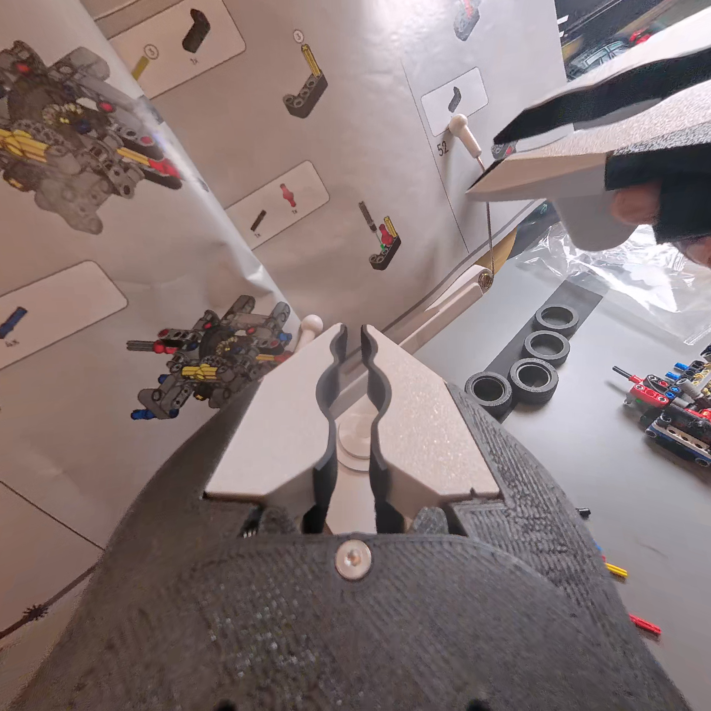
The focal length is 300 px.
From where the picture was taken, pixel <2, 652> is about 276 mm away.
distance from pixel <2, 652> to pixel <316, 164> is roughly 497 mm
The distance of pixel <249, 302> from pixel <624, 477> is about 310 mm.
From the viewpoint, pixel <624, 477> is farther than pixel <316, 164> by approximately 102 mm.
